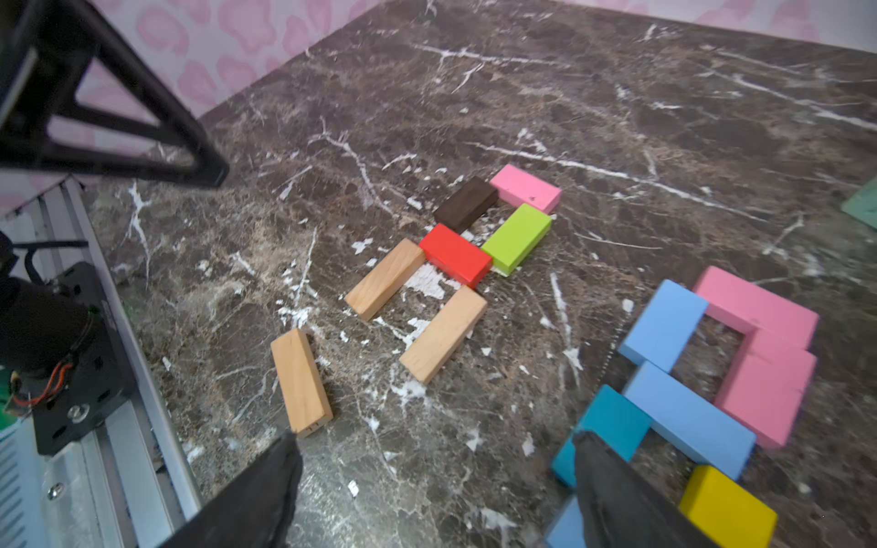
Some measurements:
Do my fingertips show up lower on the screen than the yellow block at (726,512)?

No

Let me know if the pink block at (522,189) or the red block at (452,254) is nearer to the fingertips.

red block

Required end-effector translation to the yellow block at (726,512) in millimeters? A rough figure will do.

149 to the right / 84 down / 28 forward

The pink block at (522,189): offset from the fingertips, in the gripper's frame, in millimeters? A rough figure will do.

80 to the right / 26 up / 230 forward

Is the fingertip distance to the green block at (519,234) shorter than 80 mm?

No

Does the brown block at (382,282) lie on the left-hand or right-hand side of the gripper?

left

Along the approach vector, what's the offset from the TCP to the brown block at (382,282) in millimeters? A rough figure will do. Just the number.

168

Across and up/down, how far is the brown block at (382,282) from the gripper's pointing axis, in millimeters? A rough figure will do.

47 to the left / 34 down

